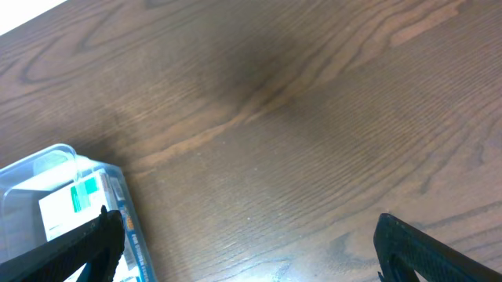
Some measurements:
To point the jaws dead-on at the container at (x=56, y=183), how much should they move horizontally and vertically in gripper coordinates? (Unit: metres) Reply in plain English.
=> To line the gripper up with the container at (x=56, y=183) in its own frame, it should move 0.246 metres to the left and 0.113 metres down.
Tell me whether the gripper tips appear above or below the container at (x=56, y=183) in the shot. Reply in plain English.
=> The gripper tips appear below the container at (x=56, y=183) in the shot.
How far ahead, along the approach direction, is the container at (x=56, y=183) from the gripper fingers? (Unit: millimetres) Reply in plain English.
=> In the pointing direction, the distance still to close between the jaws and the container at (x=56, y=183) is 196 millimetres.
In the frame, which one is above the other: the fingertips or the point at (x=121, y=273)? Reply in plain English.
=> In the frame, the fingertips are above the point at (x=121, y=273).
